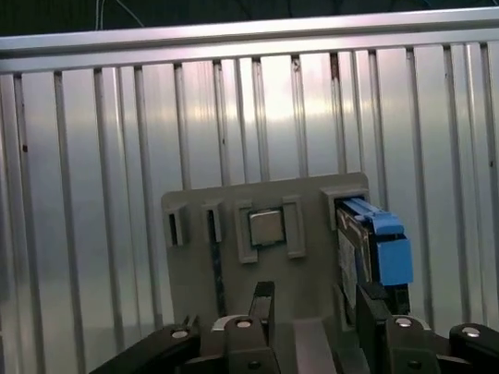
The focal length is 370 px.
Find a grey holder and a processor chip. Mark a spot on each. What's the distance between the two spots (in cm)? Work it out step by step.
Grey holder: at (314, 193), depth ≈ 36.6 cm
Processor chip: at (266, 228), depth ≈ 35.6 cm
Gap across the image ≈ 5.8 cm
Depth gap = 36.6 - 35.6 = 1.0 cm
Straight-line distance = √(gap across the image² + depth gap²) = √(5.8² + 1.0²) = 5.9 cm
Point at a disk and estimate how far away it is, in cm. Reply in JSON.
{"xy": [355, 253], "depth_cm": 25.9}
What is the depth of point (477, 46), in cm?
38.3
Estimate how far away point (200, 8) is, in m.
1.189
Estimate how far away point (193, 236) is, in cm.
36.1
